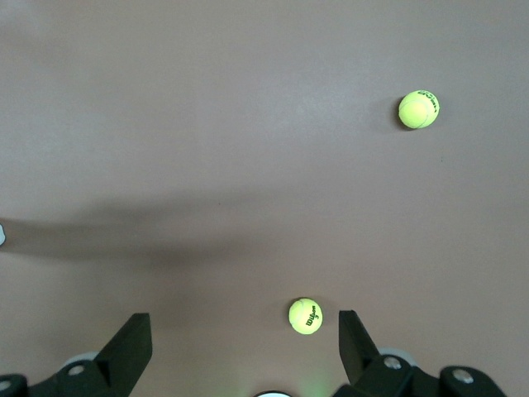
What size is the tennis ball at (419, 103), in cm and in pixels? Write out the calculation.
True size ≈ 6.4 cm
Endpoints: (419, 90), (419, 127)
Apparent size = 127 - 90 = 37 px
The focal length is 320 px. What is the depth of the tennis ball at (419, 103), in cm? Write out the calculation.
Distance from the camera = focal length * true size / apparent size = 320 * 6.4 / 37 = 55.4 cm
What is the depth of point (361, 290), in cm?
67.6
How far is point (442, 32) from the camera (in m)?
0.579
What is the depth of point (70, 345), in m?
0.714
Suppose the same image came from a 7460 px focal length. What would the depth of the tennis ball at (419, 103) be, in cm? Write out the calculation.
Distance from the camera = focal length * true size / apparent size = 7460 * 6.4 / 37 = 1290.4 cm
